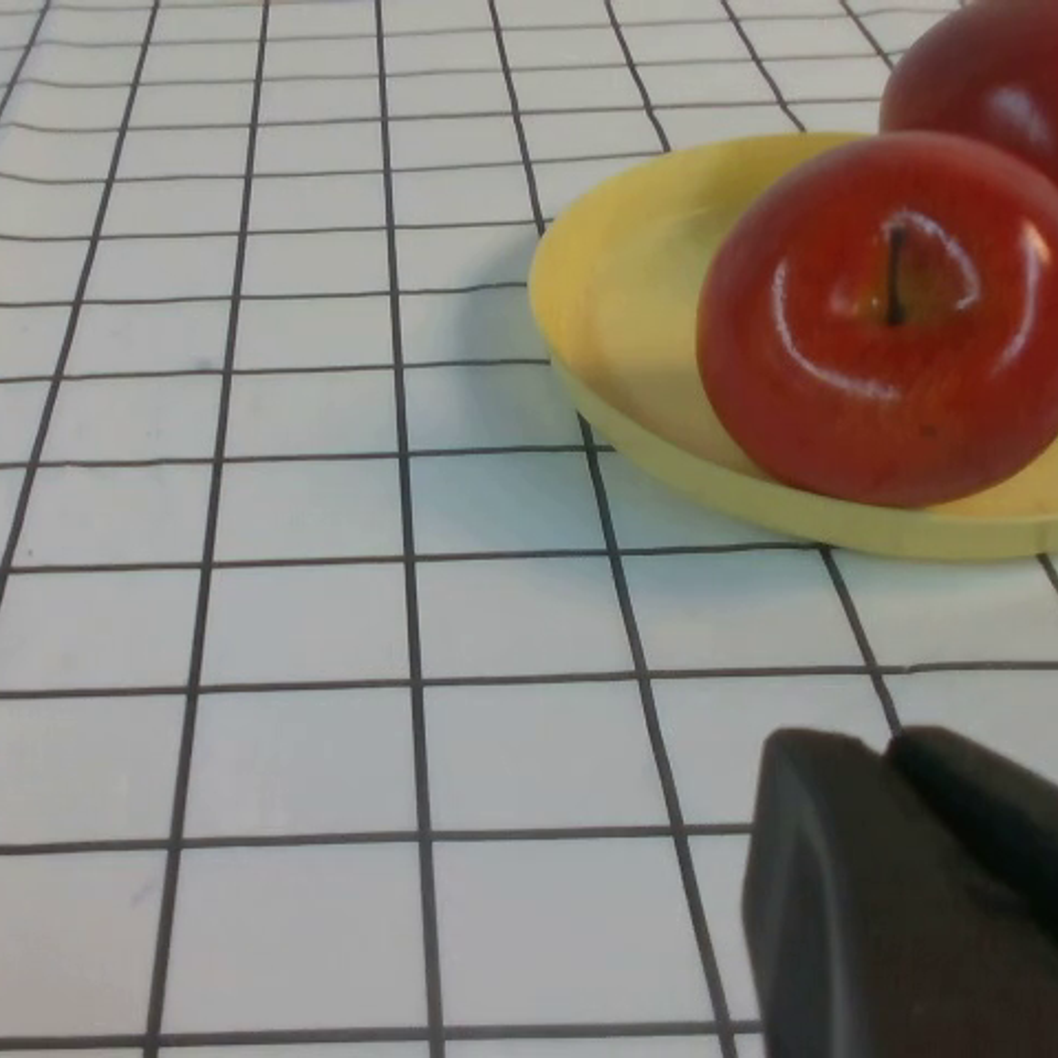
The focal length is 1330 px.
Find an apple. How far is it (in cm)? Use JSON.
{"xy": [880, 307], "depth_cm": 26.7}
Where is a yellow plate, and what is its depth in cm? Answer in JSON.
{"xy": [620, 263], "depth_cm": 39.3}
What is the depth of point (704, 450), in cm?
32.8
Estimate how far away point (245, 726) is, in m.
0.272
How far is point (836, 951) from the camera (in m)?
0.078
